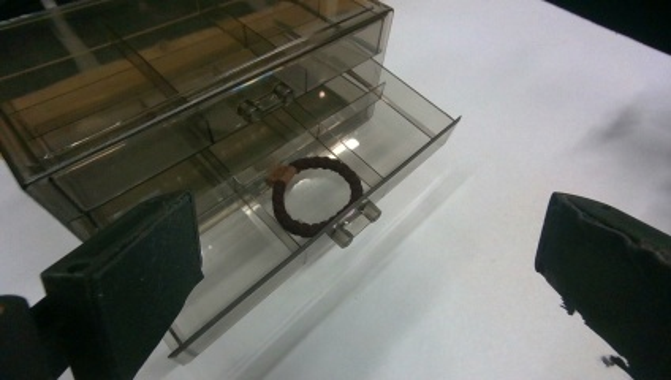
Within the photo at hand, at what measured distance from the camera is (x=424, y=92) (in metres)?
0.36

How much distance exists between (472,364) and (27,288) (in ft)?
0.92

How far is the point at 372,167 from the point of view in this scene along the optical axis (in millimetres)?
293

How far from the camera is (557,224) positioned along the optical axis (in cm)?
8.0

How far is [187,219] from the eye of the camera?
3.18 inches

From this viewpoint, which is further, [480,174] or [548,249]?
[480,174]

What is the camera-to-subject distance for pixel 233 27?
26.4 centimetres

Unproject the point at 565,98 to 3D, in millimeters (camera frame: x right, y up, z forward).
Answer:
(250, 99, 370)

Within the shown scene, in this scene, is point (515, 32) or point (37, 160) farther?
point (515, 32)

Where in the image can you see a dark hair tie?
[317,195]

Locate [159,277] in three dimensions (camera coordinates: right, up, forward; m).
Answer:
(-0.037, -0.018, 0.071)

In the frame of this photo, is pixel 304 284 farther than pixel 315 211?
No

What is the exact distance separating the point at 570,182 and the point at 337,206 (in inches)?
8.27

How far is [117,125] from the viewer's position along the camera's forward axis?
15.9 cm

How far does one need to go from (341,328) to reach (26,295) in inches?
7.69

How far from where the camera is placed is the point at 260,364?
0.20m

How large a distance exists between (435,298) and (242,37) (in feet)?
0.78

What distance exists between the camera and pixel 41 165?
5.66 inches
